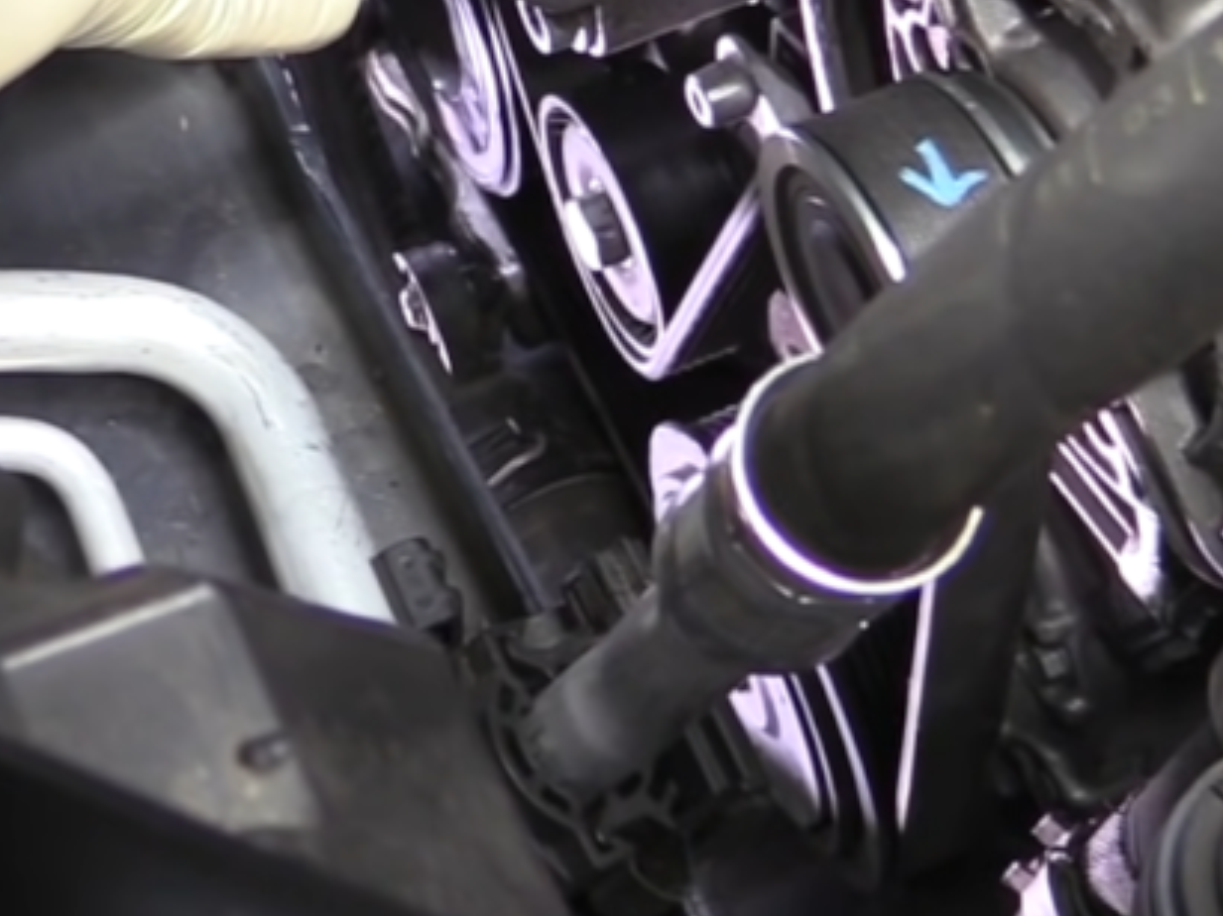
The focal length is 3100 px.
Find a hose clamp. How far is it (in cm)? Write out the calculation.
Pixel: (798, 560)
Edge pixels: (718, 459), (900, 602)
Span in the image = √((900 − 718)² + (602 − 459)²) = 231 px
True span ≈ 3.1 cm
Depth = focal length × true span / span in the image = 3100 × 3.1 / 231 = 41.6 cm
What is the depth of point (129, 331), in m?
0.541
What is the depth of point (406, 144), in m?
0.766
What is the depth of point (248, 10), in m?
0.609
